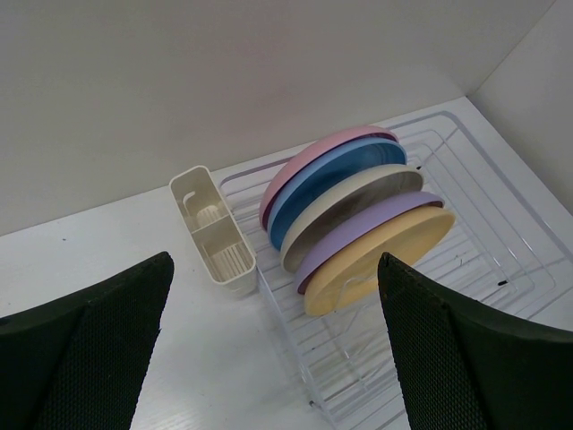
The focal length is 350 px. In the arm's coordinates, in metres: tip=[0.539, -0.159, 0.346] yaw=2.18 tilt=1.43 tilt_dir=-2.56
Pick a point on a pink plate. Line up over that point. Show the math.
Pink plate: at (320, 147)
Where the gripper would land: (228, 368)
Error right in the picture ≈ 0.063 m
Error up in the picture ≈ 0.180 m
Picture right, in the arm's axes = (cos(yaw), sin(yaw)) = (cos(2.18), sin(2.18)) = (-0.572, 0.820)
Picture up, in the arm's axes = (-sin(yaw), cos(yaw)) = (-0.820, -0.572)
Move = error right × picture right + error up × picture up = 0.063 × (-0.572, 0.820) + 0.180 × (-0.820, -0.572) = (-0.184, -0.051) m
Goal = tip + move = (0.539, -0.159) + (-0.184, -0.051) = (0.355, -0.210) m
Length of the move = √((-0.184)² + (-0.051)²) = 0.191 m
Lined up before the move (within 0.02 m)? 0.191 ≥ 0.02, so no
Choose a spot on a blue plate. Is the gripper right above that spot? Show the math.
Blue plate: at (356, 156)
Where the gripper would land: (228, 368)
Error right in the picture ≈ 0.105 m
Error up in the picture ≈ 0.182 m
Picture right, in the arm's axes = (cos(yaw), sin(yaw)) = (cos(2.18), sin(2.18)) = (-0.572, 0.820)
Picture up, in the arm's axes = (-sin(yaw), cos(yaw)) = (-0.820, -0.572)
Move = error right × picture right + error up × picture up = 0.105 × (-0.572, 0.820) + 0.182 × (-0.820, -0.572) = (-0.209, -0.018) m
Goal = tip + move = (0.539, -0.159) + (-0.209, -0.018) = (0.330, -0.177) m
Length of the move = √((-0.209)² + (-0.018)²) = 0.210 m
Lined up (within 0.02 m)? 0.210 ≥ 0.02, so no
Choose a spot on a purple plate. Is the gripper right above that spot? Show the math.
Purple plate: at (364, 221)
Where the gripper would land: (228, 368)
Error right in the picture ≈ 0.105 m
Error up in the picture ≈ 0.103 m
Picture right, in the arm's axes = (cos(yaw), sin(yaw)) = (cos(2.18), sin(2.18)) = (-0.572, 0.820)
Picture up, in the arm's axes = (-sin(yaw), cos(yaw)) = (-0.820, -0.572)
Move = error right × picture right + error up × picture up = 0.105 × (-0.572, 0.820) + 0.103 × (-0.820, -0.572) = (-0.145, 0.027) m
Goal = tip + move = (0.539, -0.159) + (-0.145, 0.027) = (0.394, -0.132) m
Length of the move = √((-0.145)² + 0.027²) = 0.147 m
Lined up (within 0.02 m)? 0.147 ≥ 0.02, so no
